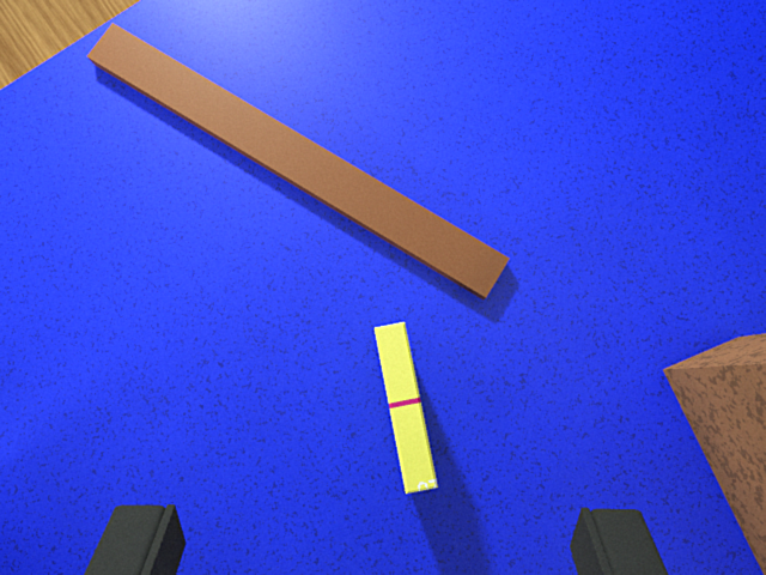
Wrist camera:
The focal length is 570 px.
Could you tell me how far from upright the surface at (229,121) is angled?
~90 deg.
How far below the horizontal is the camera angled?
~80 deg.
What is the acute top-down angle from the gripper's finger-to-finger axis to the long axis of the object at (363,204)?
~31 deg.
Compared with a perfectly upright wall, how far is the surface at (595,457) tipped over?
~90 deg.
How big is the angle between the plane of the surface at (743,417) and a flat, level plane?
~90 deg.
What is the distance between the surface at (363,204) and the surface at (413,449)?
~10 cm.
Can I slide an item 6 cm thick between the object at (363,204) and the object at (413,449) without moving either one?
Nope.
